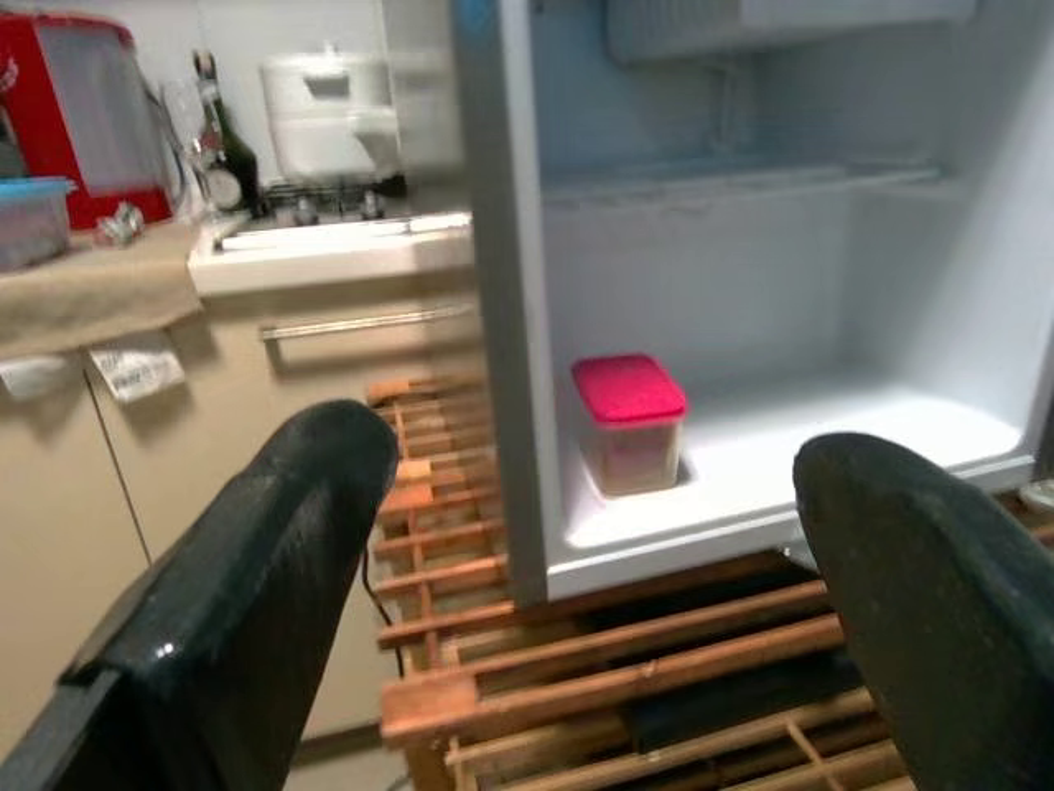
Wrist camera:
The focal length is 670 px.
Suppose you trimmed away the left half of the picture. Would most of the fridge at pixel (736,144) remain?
Yes
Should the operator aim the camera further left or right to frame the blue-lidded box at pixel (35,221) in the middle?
Left
